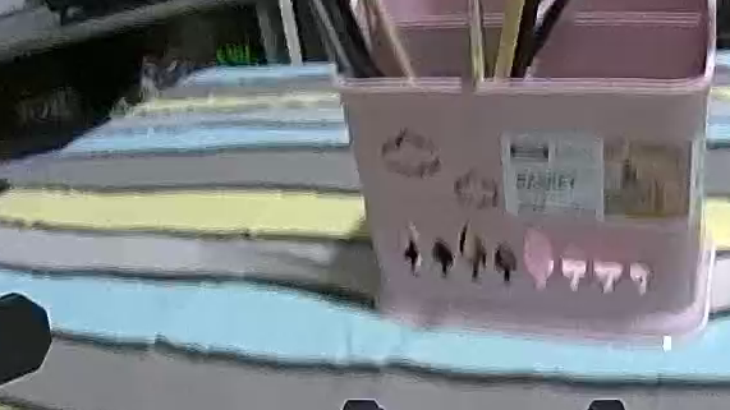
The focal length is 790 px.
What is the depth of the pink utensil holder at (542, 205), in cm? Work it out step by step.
Physical span ≈ 13.8 cm
Edge pixels: (351, 140), (705, 145)
Span in the image = √((705 - 351)² + (145 - 140)²) = 354 px
Depth = focal length · physical span / span in the image = 790 · 13.8 / 354 = 30.8 cm
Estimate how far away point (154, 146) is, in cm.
55.5
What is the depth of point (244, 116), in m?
0.593
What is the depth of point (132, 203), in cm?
48.0
